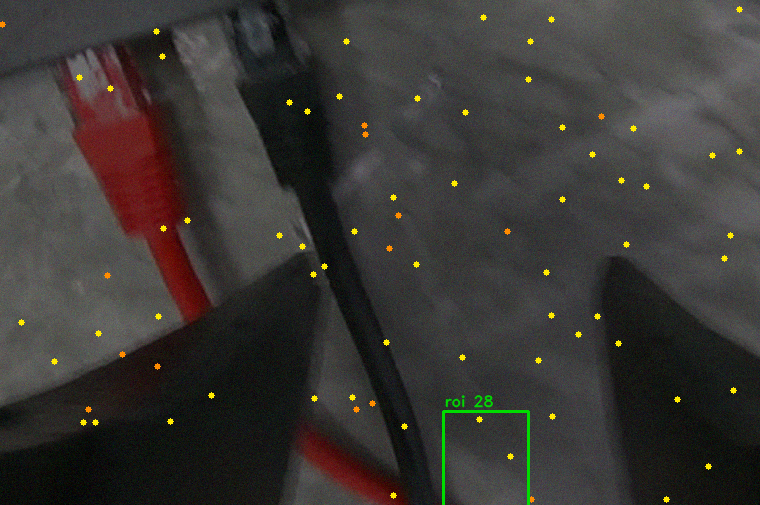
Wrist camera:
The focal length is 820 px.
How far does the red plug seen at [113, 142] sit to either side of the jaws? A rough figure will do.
left 6cm
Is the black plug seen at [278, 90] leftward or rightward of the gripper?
left
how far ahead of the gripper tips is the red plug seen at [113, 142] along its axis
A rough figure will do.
1cm
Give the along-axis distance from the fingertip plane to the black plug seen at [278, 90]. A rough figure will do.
2cm
